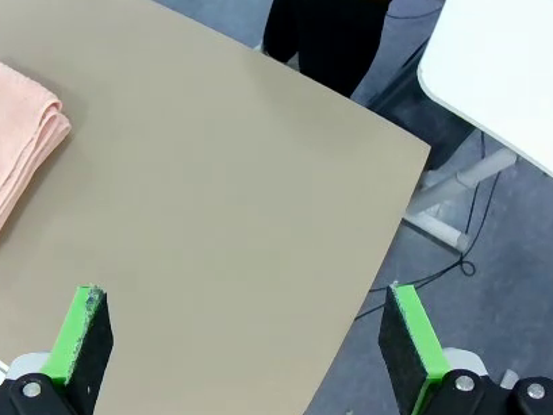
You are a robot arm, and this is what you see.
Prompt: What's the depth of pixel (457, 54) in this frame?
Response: 0.792 m

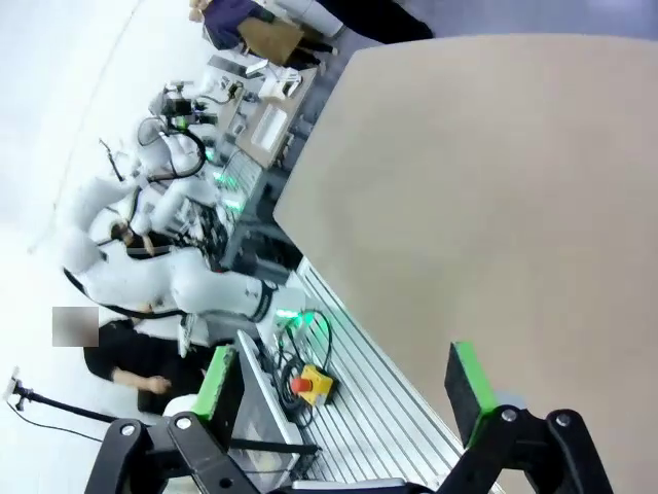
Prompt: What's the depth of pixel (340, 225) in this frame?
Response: 0.819 m

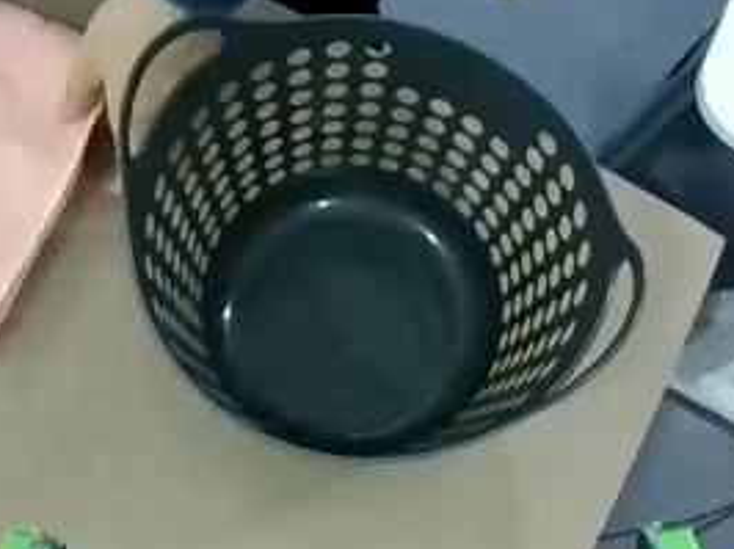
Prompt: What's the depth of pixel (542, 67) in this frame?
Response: 1.779 m

